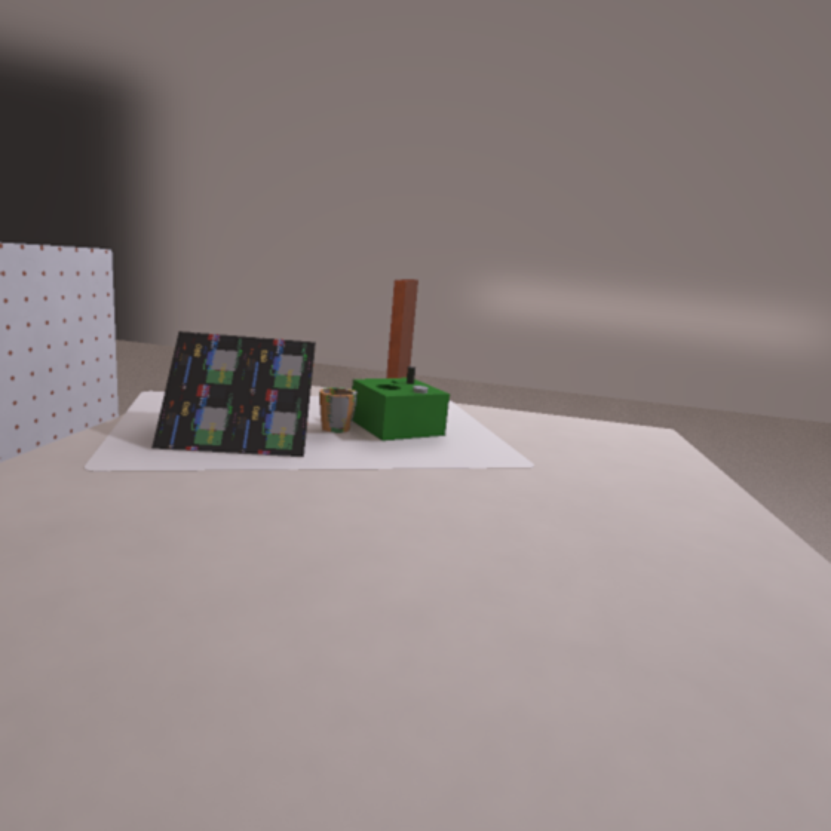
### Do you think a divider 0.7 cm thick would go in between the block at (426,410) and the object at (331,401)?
yes

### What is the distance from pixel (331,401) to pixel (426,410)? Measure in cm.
13.1 cm

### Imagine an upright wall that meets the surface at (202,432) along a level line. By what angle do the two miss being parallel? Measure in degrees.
41°

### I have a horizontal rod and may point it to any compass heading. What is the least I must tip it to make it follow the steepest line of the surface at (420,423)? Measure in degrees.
90°

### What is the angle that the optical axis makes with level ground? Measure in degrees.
15°

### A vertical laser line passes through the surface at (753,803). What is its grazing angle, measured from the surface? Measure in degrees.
90°

